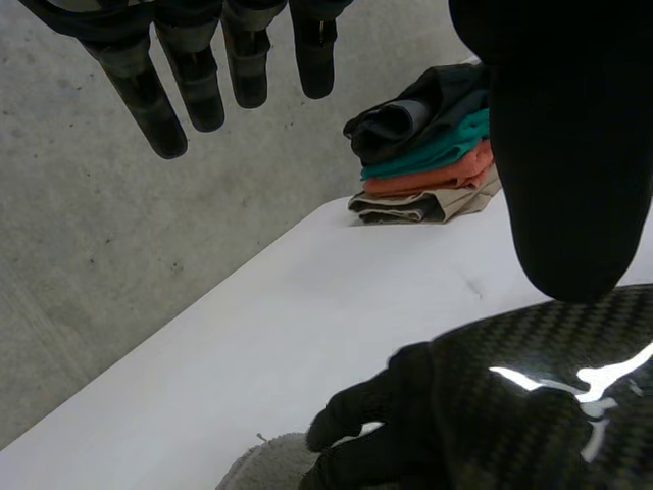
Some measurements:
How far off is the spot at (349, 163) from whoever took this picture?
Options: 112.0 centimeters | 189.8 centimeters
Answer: 112.0 centimeters
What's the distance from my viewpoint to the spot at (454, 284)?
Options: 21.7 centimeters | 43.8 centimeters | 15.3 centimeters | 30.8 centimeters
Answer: 43.8 centimeters
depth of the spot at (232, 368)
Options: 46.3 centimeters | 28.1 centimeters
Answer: 46.3 centimeters
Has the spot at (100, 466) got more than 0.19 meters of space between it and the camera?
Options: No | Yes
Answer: Yes
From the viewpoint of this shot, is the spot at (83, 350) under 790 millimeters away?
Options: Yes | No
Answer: Yes
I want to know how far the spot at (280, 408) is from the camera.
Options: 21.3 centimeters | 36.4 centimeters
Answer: 36.4 centimeters
